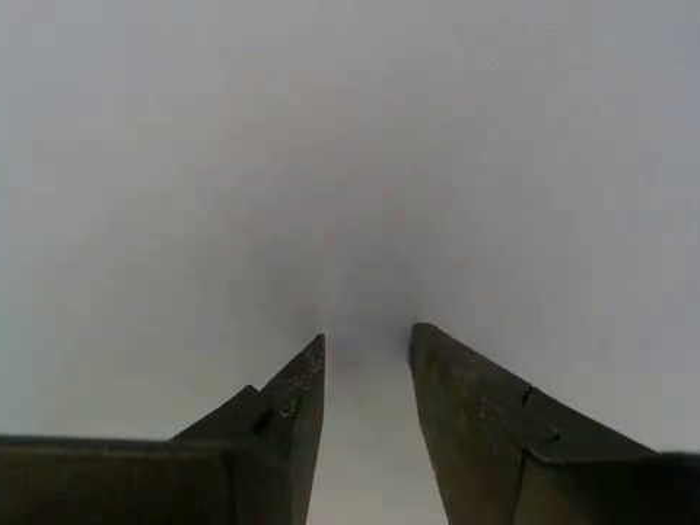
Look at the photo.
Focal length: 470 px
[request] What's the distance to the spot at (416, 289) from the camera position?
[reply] The spot at (416, 289) sits about 10.3 centimeters away.
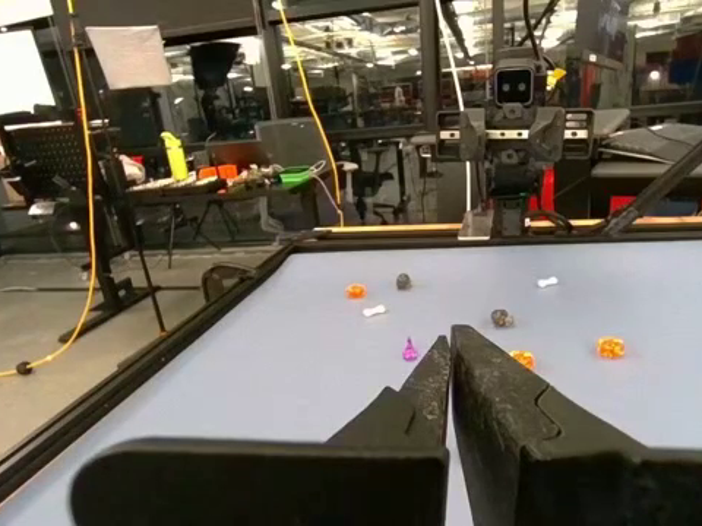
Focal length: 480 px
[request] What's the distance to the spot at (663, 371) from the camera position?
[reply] The spot at (663, 371) sits about 37.4 centimeters away.
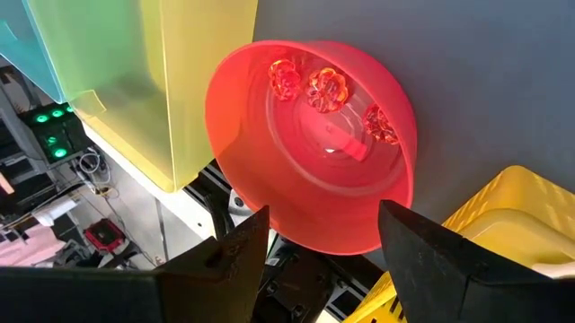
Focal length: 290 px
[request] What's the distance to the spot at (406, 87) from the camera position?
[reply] The spot at (406, 87) sits about 13.9 centimeters away.
